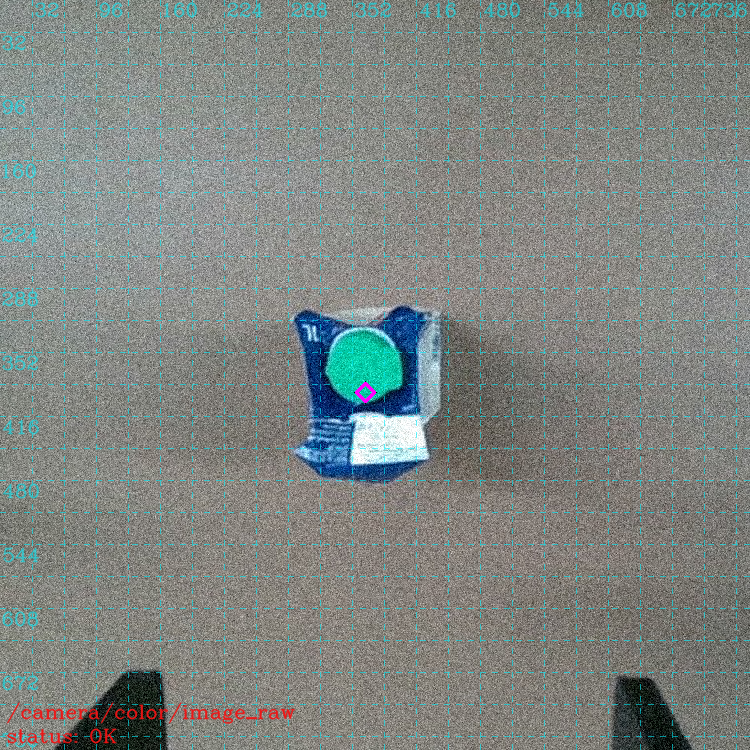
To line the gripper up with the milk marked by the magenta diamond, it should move 23 mm left and 50 mm up.
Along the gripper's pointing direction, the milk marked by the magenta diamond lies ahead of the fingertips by 182 mm.
